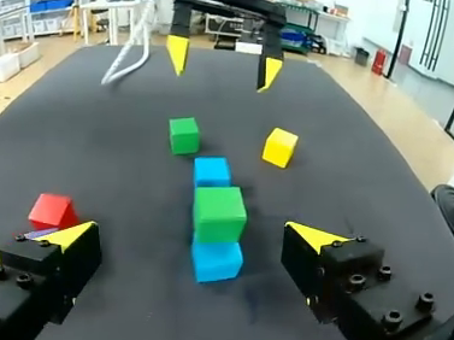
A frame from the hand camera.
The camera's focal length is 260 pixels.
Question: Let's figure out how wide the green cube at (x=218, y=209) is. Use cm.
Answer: It measures about 3.3 cm.

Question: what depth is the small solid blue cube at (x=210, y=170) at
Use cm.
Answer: Roughly 23.3 cm.

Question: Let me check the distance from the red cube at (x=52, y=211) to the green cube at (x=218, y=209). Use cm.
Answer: The distance is about 13.1 cm.

